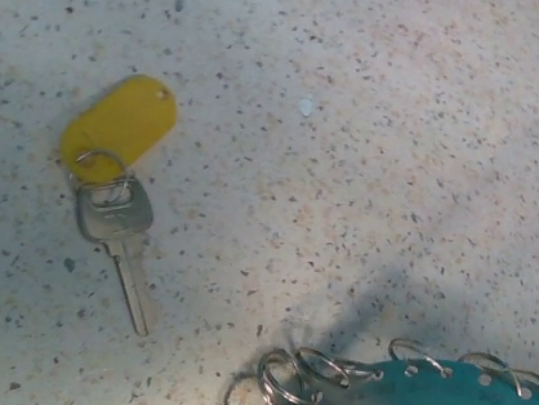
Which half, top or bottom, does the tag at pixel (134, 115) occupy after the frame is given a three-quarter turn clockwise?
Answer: bottom
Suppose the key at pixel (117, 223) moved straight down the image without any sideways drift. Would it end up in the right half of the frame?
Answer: no
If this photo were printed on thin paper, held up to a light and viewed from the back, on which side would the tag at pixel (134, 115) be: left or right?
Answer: right
